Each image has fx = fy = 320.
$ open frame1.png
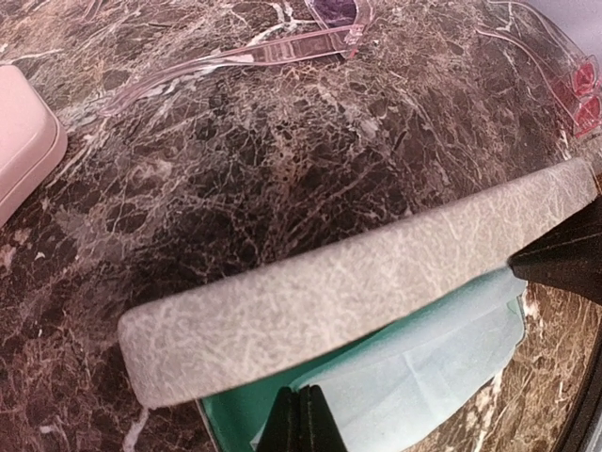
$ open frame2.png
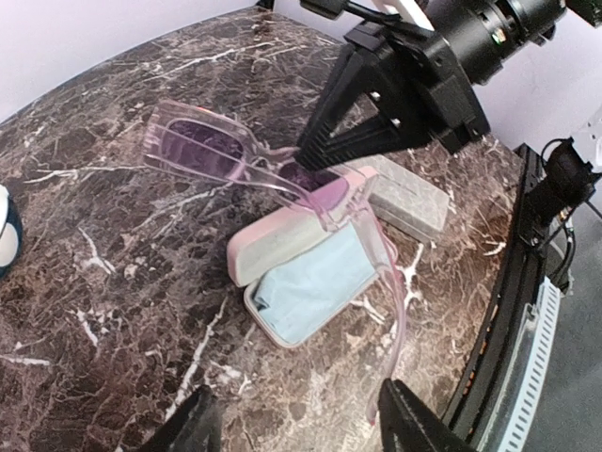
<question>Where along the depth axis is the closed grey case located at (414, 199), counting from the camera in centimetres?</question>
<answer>35.4 cm</answer>
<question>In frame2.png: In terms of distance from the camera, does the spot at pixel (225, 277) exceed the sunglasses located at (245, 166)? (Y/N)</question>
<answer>Y</answer>
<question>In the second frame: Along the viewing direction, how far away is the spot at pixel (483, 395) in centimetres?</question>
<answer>27.5 cm</answer>
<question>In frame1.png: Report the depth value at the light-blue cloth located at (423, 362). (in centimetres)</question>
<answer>13.7 cm</answer>
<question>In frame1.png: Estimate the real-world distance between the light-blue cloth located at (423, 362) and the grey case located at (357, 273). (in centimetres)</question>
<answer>11.1 cm</answer>
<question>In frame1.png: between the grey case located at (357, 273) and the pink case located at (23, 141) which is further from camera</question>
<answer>The pink case</answer>
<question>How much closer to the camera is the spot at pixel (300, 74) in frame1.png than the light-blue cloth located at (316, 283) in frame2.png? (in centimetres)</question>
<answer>13.8 cm</answer>
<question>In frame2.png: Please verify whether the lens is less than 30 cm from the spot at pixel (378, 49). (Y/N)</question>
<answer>Y</answer>
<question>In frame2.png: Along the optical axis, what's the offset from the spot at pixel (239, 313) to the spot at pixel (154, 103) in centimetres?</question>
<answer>12.9 cm</answer>
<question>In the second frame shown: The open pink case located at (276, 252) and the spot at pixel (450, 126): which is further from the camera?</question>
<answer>The open pink case located at (276, 252)</answer>
